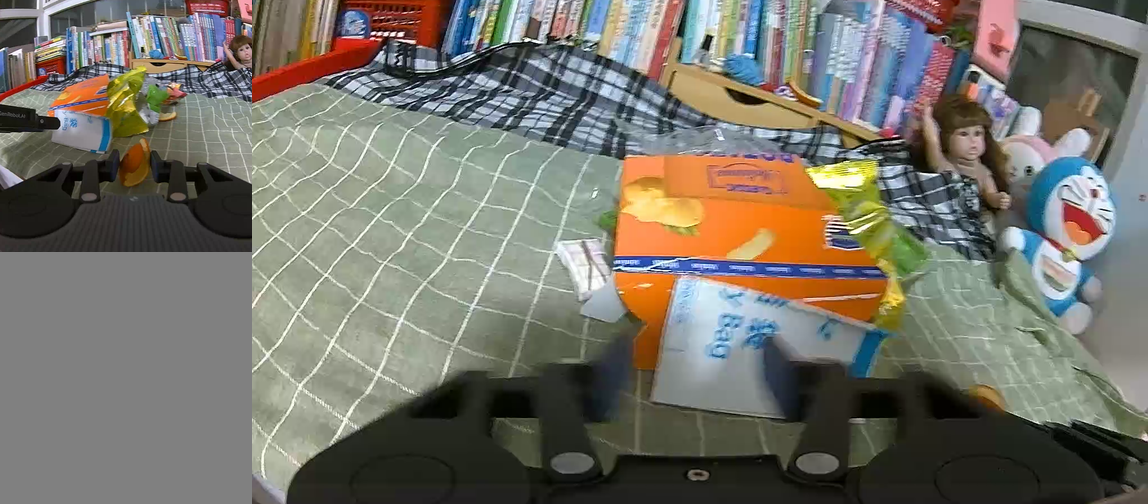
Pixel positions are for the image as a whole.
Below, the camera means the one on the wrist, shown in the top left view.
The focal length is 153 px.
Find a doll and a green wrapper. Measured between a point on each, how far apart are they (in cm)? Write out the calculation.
Doll: pixel (246, 56), depth ~ 40.7 cm
Green wrapper: pixel (154, 98), depth ~ 25.9 cm
Offset in the image plane ~ 41.5 cm
Depth offset = 40.7 - 25.9 = 14.8 cm
Distance = sqrt(offset in the image plane**2 + depth offset**2) = sqrt(41.5**2 + 14.8**2) = 44.1 cm
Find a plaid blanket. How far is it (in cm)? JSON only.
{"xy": [207, 82], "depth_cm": 55.1}
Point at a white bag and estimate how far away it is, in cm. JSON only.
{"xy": [83, 129], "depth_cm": 22.7}
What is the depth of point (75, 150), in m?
0.223
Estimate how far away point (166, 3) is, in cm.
72.6
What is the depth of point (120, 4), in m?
0.794
